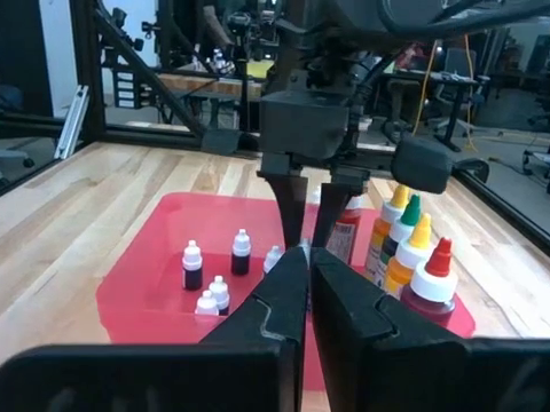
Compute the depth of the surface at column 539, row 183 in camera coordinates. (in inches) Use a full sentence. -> The camera sees the surface at column 539, row 183 at a depth of 134.9 in.
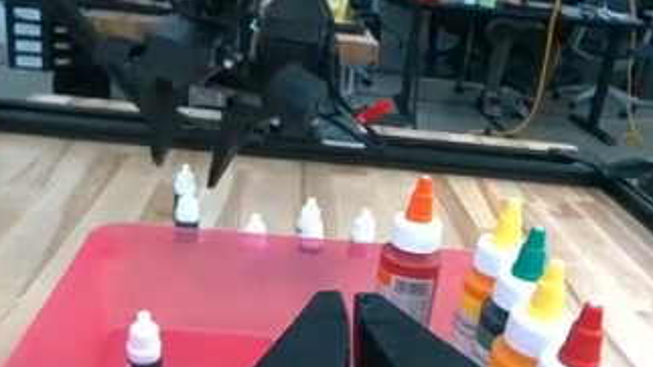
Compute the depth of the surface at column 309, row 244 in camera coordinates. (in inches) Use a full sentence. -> The camera sees the surface at column 309, row 244 at a depth of 15.7 in.
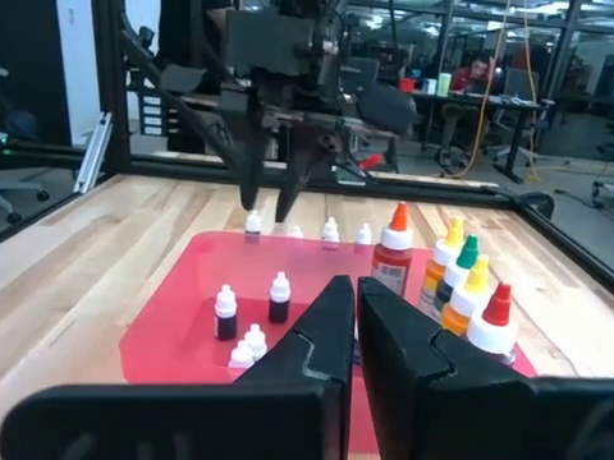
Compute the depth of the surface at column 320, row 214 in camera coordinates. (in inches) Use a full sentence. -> The camera sees the surface at column 320, row 214 at a depth of 26.1 in.
